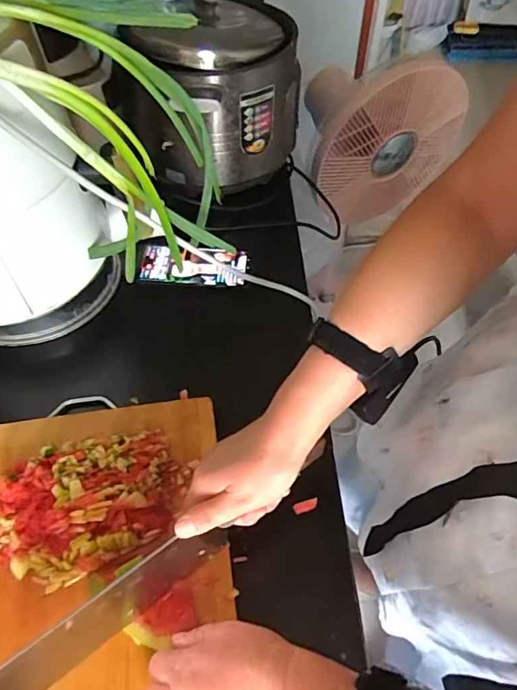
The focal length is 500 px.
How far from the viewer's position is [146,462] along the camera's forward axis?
0.51 metres

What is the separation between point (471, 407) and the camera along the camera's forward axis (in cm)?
33.9

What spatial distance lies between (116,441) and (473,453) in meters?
0.35

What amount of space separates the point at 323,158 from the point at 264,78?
0.30m

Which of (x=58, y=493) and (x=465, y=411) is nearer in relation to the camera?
(x=465, y=411)

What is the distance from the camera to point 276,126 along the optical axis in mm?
755

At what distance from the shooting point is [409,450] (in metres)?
0.41

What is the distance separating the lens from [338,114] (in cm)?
93.2

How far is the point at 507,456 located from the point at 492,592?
0.09 meters

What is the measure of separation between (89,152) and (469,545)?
0.43 meters

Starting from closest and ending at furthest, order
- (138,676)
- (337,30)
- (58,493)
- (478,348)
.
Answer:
1. (478,348)
2. (138,676)
3. (58,493)
4. (337,30)

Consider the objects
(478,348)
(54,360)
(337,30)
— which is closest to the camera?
(478,348)

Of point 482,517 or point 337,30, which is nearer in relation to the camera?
point 482,517

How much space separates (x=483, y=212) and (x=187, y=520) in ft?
1.00

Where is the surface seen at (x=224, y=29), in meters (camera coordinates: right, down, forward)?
(-0.049, -0.463, 0.710)

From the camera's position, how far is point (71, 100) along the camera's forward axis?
403 millimetres

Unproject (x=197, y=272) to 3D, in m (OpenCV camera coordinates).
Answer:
(-0.090, -0.108, 0.723)

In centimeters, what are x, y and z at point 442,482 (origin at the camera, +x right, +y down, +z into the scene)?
(13.3, 9.9, 36.2)

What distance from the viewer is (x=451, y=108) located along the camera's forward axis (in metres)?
1.05

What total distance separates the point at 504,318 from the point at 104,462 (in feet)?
1.29

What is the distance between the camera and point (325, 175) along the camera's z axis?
1.00 m

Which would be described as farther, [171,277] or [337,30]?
[337,30]

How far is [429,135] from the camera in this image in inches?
43.05
